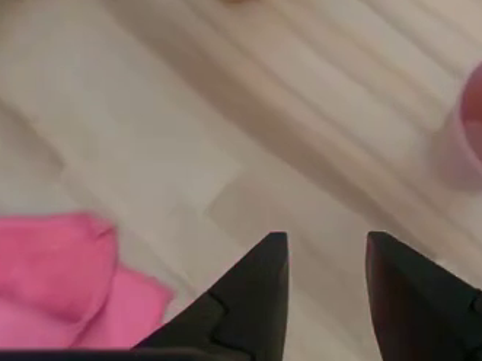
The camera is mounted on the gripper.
If the pink cloth seen at (45, 294) moves right, does it get farther from the gripper?
Answer: no
i'm wondering: would 50 cm forward take the fingertips past the pink cloth seen at (45, 294)?
Answer: yes
